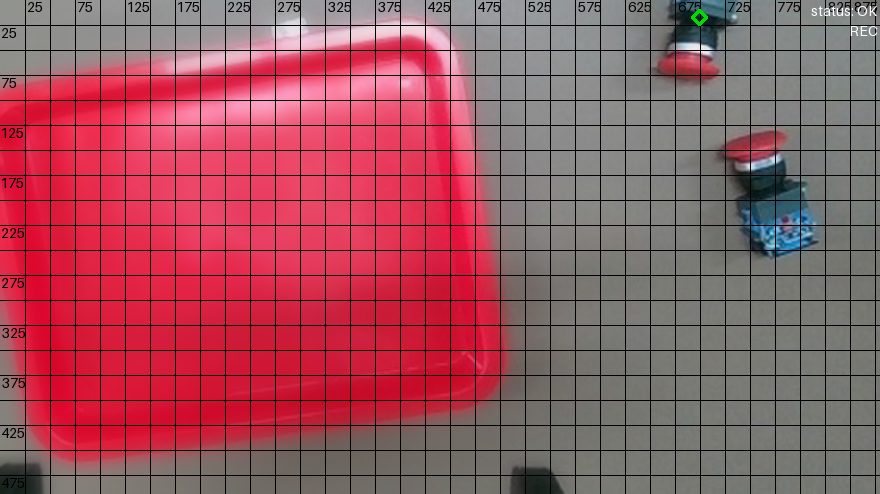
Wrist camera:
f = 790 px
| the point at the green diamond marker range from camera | 20.1 inches. |
